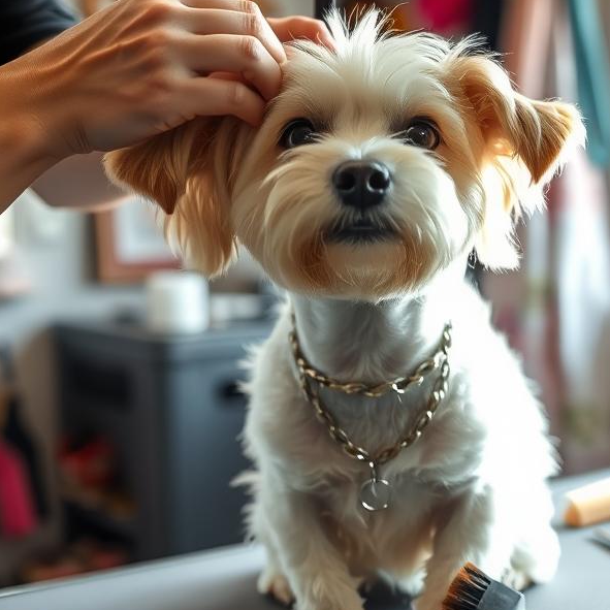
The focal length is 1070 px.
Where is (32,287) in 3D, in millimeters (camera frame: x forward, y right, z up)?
(2715, -682, 43)

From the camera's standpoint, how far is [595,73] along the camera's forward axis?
8.15 feet

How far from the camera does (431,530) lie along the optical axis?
95cm

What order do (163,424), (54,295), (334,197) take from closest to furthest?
(334,197) → (163,424) → (54,295)

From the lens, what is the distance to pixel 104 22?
2.50 ft

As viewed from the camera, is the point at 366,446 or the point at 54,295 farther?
the point at 54,295

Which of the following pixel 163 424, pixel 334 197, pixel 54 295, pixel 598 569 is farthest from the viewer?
pixel 54 295

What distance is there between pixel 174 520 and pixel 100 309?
0.74 m

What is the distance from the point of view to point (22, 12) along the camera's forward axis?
1089mm

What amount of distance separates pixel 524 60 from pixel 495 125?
1632 millimetres

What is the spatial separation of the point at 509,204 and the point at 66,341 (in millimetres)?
1910

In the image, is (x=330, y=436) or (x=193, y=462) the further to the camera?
(x=193, y=462)

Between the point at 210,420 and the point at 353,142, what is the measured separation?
1581 millimetres

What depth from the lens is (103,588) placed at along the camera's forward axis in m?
1.10

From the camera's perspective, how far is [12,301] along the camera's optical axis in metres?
2.69

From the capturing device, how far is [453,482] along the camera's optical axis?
0.90m

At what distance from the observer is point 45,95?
29.6 inches

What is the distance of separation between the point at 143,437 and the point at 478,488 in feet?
5.03

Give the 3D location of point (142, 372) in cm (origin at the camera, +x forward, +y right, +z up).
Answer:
(233, -35, -15)

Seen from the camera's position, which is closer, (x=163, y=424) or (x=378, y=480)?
(x=378, y=480)

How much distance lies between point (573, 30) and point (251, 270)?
110 cm

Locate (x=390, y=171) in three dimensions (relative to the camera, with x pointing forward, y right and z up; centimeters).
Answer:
(79, 6, 10)

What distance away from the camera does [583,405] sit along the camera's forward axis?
100 inches
